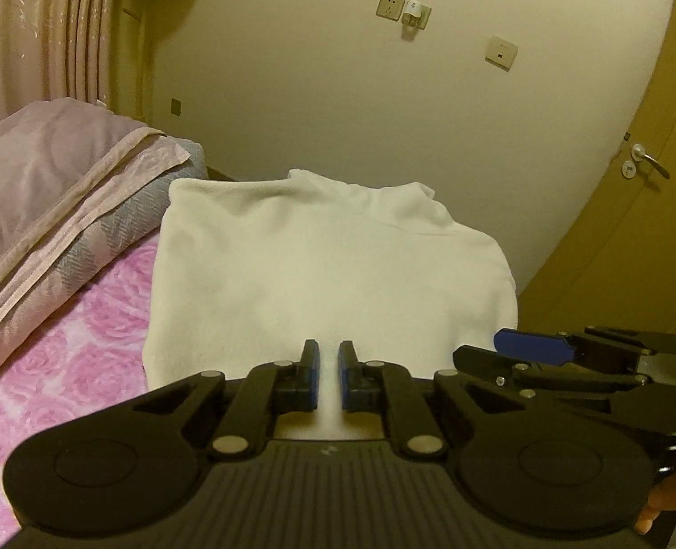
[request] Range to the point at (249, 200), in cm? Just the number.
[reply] 21.3
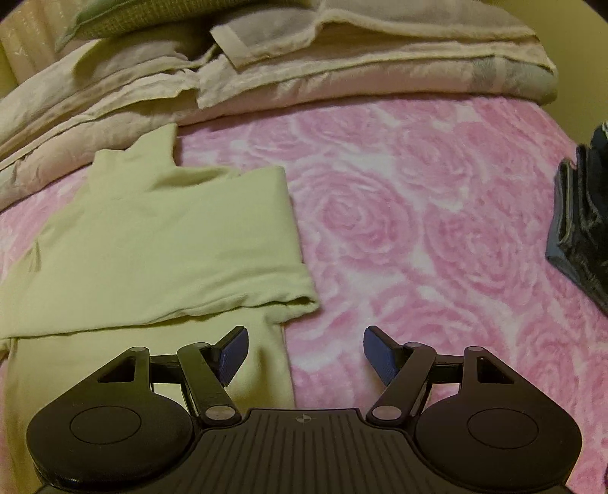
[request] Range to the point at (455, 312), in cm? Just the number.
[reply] 20.5
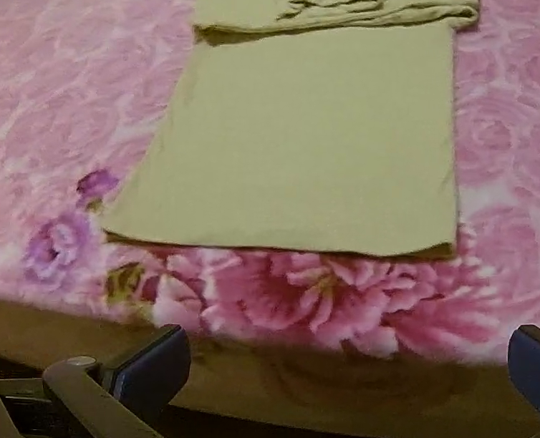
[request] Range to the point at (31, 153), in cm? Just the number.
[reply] 69.5
